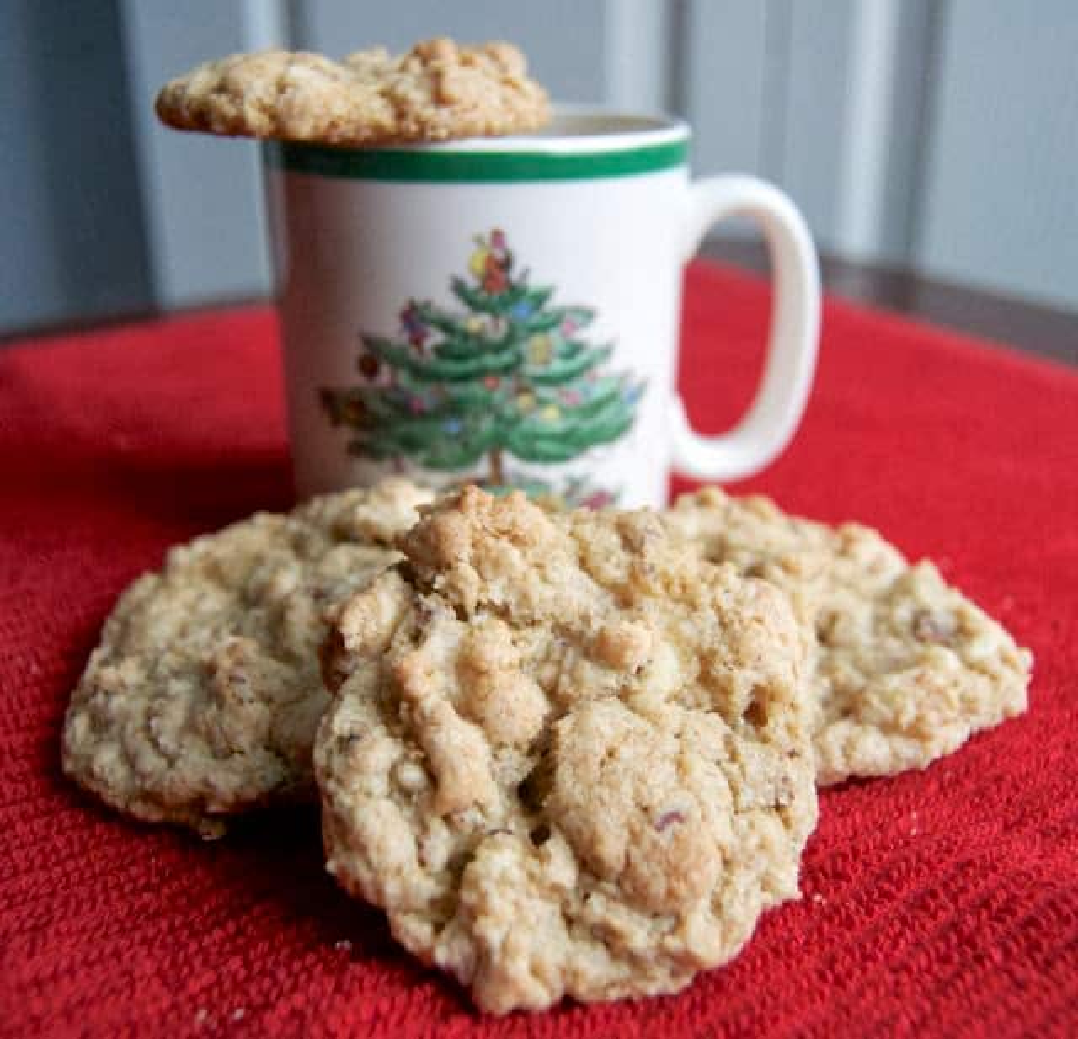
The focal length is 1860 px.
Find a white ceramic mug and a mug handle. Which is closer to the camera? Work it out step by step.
White ceramic mug: pixel (519, 310), depth ≈ 34.9 cm
Mug handle: pixel (784, 330), depth ≈ 39.2 cm
Depths: 34.9 < 39.2
Closer to the camera: white ceramic mug
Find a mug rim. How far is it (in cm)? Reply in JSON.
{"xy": [509, 155], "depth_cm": 33.7}
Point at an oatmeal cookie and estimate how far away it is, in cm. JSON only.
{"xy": [563, 751], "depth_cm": 27.3}
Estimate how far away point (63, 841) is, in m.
0.292
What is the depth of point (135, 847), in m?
0.291
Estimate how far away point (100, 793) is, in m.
0.296
